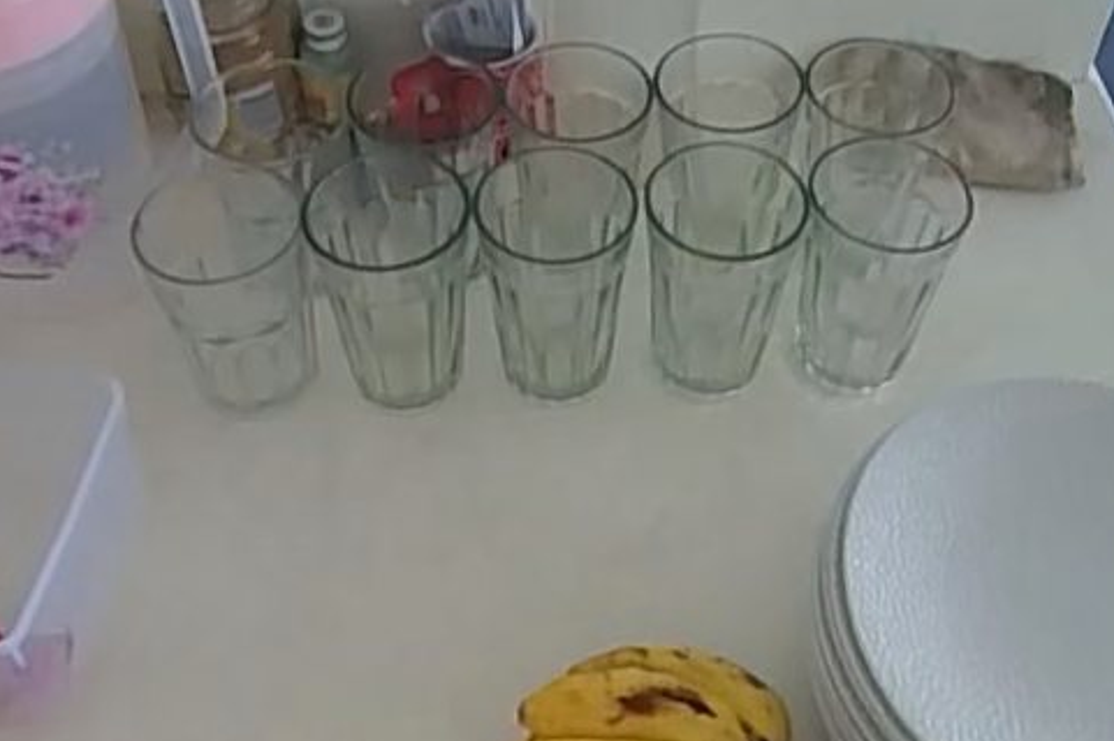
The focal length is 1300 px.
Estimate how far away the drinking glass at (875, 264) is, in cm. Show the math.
Edge pixels: (894, 138), (873, 390)
Actual span ≈ 13.3 cm
Span in the image = √((894 - 873)² + (390 - 138)²) = 253 px
Distance from the camera = focal length · actual span / span in the image = 1300 · 13.3 / 253 = 68.3 cm
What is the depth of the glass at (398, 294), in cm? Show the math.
Edge pixels: (365, 151), (446, 396)
Actual span ≈ 13.1 cm
Span in the image = √((446 - 365)² + (396 - 151)²) = 258 px
Distance from the camera = focal length · actual span / span in the image = 1300 · 13.1 / 258 = 66.0 cm
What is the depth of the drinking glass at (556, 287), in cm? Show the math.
Edge pixels: (575, 145), (527, 396)
Actual span ≈ 13.1 cm
Span in the image = √((575 - 527)² + (396 - 145)²) = 256 px
Distance from the camera = focal length · actual span / span in the image = 1300 · 13.1 / 256 = 66.5 cm
